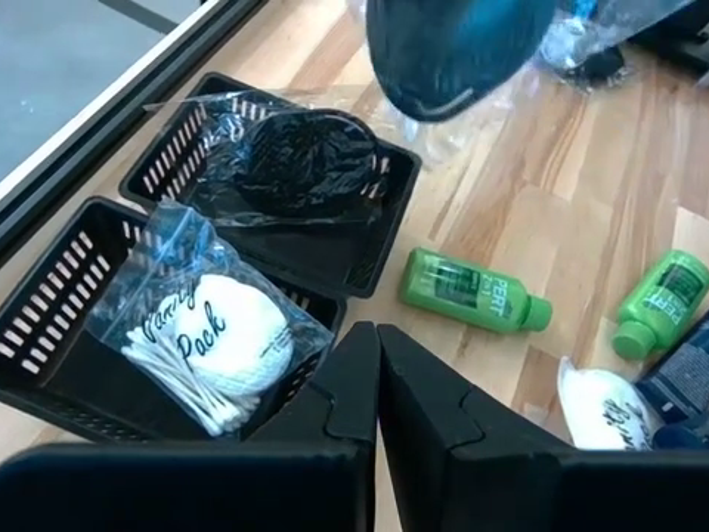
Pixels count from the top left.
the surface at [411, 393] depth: 0.07 m
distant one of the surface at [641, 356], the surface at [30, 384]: the surface at [641, 356]
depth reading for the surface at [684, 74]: 0.52 m
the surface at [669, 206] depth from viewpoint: 0.42 m
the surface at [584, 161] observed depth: 0.43 m
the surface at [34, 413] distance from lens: 0.20 m
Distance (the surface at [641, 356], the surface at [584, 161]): 0.18 m
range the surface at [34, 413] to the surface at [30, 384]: 0.05 m
